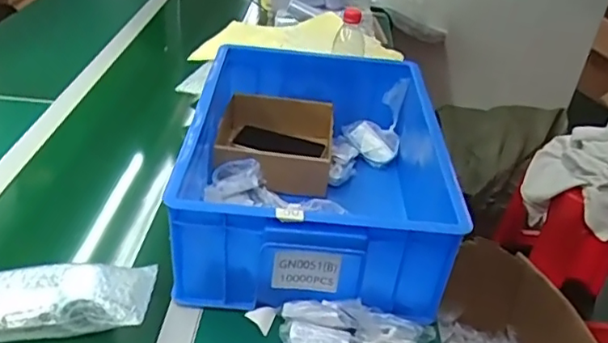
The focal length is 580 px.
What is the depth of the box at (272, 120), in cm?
98.9
